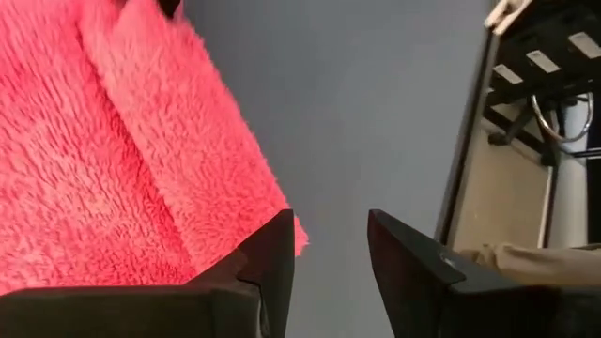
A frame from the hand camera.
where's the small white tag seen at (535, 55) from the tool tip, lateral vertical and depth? 10.7 inches to the right, 2.5 inches up, 11.7 inches forward
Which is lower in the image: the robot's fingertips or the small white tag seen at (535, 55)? the robot's fingertips
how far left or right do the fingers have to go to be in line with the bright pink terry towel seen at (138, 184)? 3.3 inches to the left
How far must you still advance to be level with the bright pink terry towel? 1.0 inches
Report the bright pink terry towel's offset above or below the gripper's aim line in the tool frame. 0.2 inches up
